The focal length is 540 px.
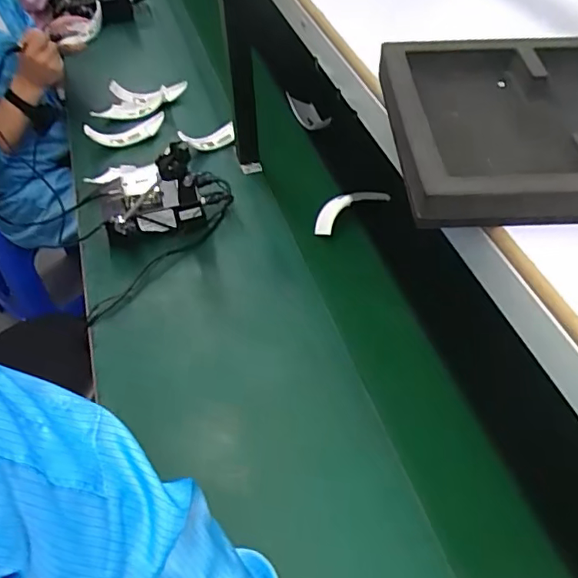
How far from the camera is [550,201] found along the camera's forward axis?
0.361 m

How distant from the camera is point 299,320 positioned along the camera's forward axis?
95.9 cm

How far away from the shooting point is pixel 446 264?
36.97 inches

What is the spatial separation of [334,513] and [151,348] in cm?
38.8

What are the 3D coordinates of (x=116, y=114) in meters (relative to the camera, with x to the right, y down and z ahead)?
(-0.417, -0.421, 1.313)

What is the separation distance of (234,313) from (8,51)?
71.3 cm

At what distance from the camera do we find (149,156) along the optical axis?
1.200 metres

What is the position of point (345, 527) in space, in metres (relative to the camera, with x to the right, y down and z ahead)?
(0.075, 0.315, 0.717)

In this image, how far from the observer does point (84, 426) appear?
376mm

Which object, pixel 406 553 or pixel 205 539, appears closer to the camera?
pixel 205 539

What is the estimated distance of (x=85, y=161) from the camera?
1.171 meters

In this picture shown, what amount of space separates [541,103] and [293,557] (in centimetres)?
59.2

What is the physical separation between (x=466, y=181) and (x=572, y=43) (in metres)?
0.234

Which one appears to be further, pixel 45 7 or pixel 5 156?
pixel 45 7

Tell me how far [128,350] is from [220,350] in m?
0.149

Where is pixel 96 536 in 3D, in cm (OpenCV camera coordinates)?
(-12.0, 15.4, 33.8)

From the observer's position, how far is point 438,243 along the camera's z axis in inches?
36.39

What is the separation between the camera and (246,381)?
863 mm

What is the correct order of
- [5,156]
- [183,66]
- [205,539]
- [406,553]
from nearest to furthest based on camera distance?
[205,539]
[406,553]
[5,156]
[183,66]

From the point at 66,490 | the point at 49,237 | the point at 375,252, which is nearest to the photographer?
the point at 66,490

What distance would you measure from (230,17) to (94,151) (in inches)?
16.66

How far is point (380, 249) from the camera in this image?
1.001 meters

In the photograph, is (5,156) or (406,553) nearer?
(406,553)
